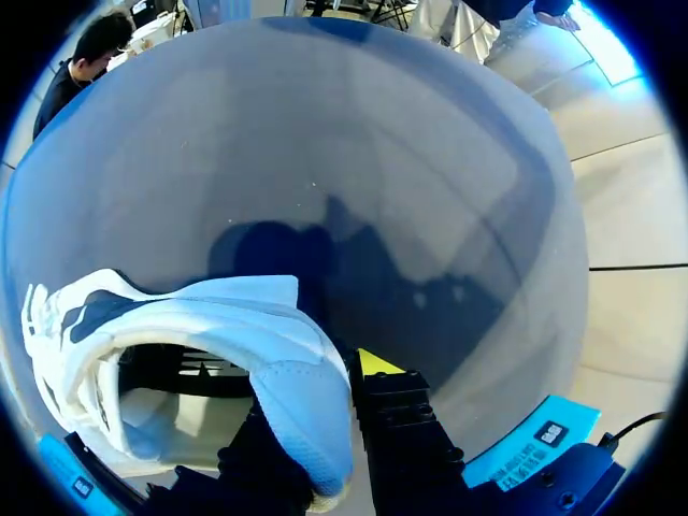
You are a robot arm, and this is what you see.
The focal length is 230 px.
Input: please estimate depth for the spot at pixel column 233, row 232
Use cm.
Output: Around 14.3 cm.
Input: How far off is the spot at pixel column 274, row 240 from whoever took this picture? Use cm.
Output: Around 14.9 cm.
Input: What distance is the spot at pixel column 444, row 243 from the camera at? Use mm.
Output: Around 180 mm.
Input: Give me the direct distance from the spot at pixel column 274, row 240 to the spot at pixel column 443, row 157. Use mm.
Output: Around 171 mm.
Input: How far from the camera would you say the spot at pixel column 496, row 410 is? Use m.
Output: Around 0.198 m.
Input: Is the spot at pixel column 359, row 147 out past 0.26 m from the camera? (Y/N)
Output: N.
